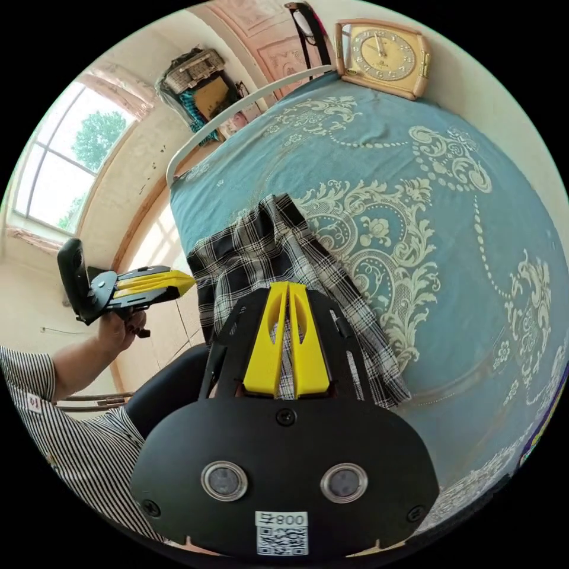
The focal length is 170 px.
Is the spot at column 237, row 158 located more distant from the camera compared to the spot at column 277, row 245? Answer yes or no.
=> Yes.
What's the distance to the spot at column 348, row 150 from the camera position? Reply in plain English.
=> The z-distance from the camera to the spot at column 348, row 150 is 267 mm.
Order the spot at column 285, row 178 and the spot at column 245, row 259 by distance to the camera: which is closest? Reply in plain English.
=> Out of the spot at column 285, row 178 and the spot at column 245, row 259, closest to the camera is the spot at column 245, row 259.
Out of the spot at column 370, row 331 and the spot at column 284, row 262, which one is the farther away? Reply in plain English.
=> Between the spot at column 370, row 331 and the spot at column 284, row 262, the more distant from the lens is the spot at column 284, row 262.
